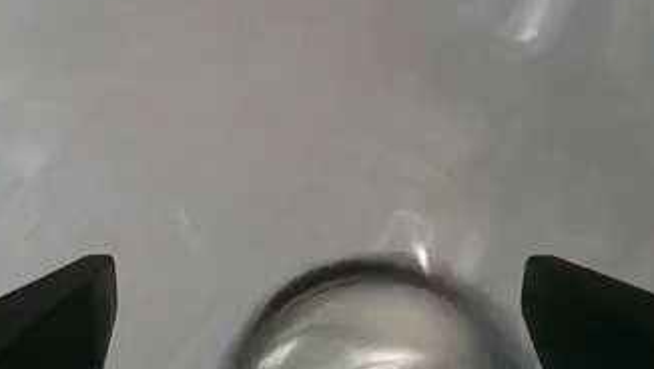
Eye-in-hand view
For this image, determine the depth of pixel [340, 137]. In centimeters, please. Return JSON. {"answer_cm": 27.2}
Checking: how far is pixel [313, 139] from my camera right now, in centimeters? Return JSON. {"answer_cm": 27.2}
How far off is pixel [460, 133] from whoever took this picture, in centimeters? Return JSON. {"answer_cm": 27.4}
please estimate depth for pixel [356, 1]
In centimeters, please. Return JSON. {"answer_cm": 30.6}
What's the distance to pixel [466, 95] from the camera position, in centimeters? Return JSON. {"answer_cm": 28.2}
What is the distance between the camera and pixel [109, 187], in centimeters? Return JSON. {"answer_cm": 26.1}
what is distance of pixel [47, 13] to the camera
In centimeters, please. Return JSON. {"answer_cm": 30.3}
